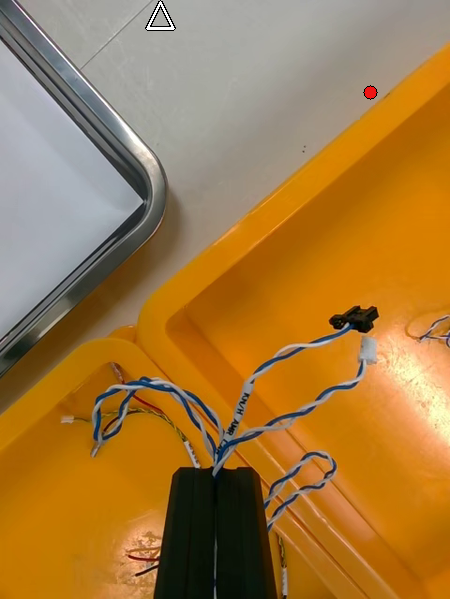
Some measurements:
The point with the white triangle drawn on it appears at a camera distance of 0.245 m.
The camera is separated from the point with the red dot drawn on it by 0.253 m.
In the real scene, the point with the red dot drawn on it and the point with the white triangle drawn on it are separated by 0.152 m, point to point.
